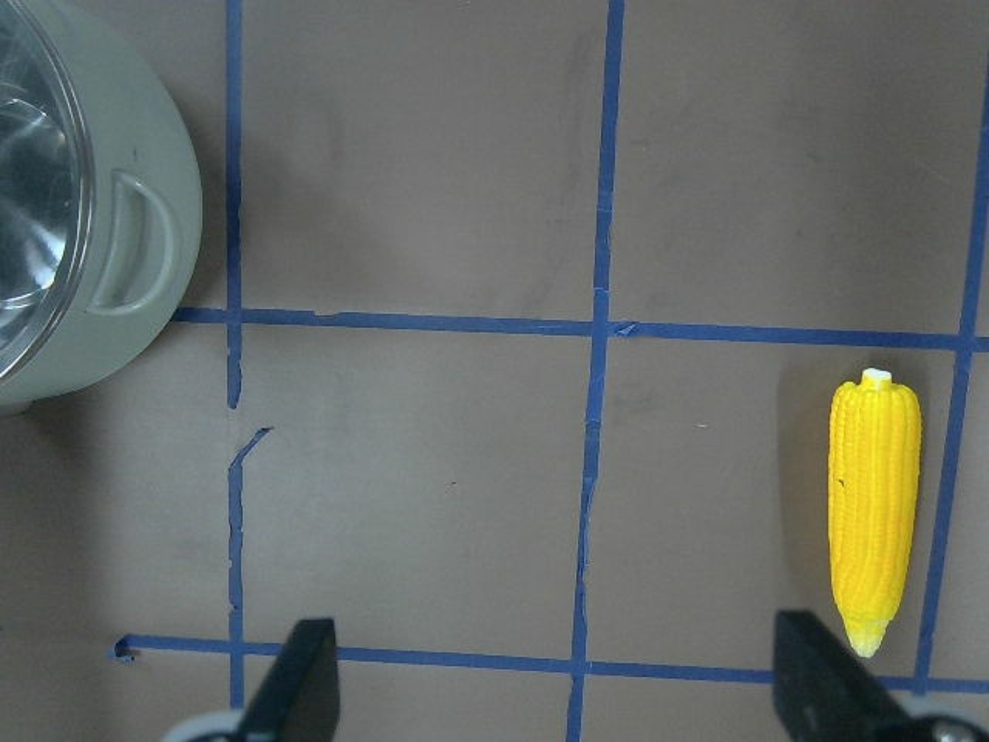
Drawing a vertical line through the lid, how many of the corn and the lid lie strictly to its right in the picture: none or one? One.
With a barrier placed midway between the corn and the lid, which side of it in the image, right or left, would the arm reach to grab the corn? Right.
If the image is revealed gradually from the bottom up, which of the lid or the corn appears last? The lid.
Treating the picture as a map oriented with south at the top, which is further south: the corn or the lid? The lid.
